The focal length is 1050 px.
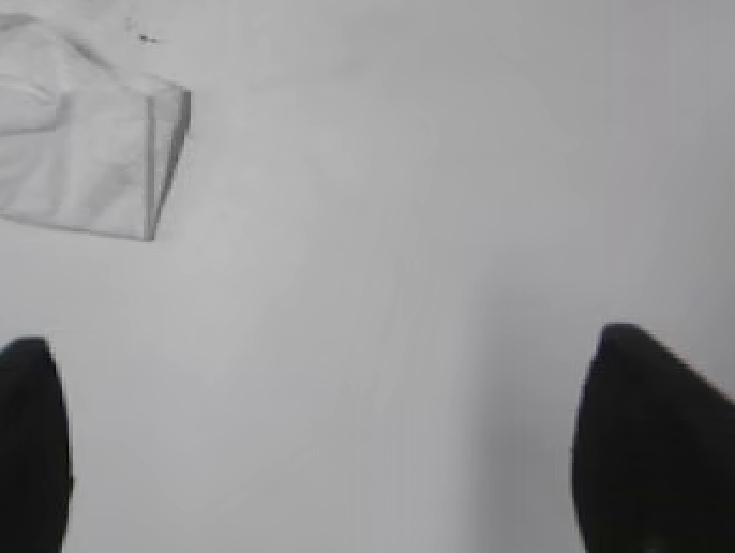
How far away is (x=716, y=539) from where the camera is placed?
3.46 inches

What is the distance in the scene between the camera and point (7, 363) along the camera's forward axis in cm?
11.1

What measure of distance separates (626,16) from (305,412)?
0.136 meters

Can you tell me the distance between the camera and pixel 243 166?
28.8 centimetres

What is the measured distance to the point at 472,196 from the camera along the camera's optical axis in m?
0.281

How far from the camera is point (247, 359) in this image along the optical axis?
28.7 centimetres

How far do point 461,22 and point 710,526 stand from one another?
212 millimetres

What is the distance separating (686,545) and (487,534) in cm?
19.1

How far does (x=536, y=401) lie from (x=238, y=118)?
0.111 metres

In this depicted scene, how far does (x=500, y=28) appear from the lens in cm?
28.0

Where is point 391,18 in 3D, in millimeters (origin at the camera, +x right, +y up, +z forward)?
(6, 71, 284)

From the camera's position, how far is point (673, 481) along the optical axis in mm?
96

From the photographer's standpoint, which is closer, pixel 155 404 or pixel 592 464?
pixel 592 464

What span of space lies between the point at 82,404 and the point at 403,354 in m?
0.090

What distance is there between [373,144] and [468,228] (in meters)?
0.034

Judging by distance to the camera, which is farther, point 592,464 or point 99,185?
point 99,185

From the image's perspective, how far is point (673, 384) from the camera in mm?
107

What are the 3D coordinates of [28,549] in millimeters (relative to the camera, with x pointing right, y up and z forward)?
(-34, -27, 108)

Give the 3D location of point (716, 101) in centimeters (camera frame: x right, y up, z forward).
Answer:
(9.0, 4.5, 27.4)

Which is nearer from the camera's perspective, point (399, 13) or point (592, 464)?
point (592, 464)

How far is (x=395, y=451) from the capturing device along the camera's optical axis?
0.283m
